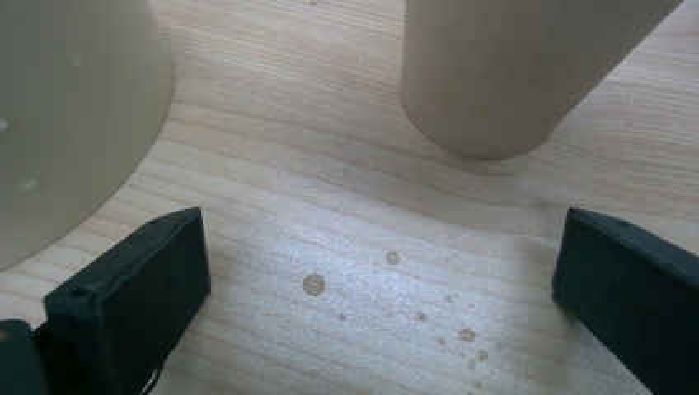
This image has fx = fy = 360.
Of point x=208, y=372 and point x=604, y=147, the one sitting further away is point x=604, y=147.
The camera depth at point x=274, y=152 is 0.12 meters.
The camera depth at point x=216, y=298 is 0.10 meters.
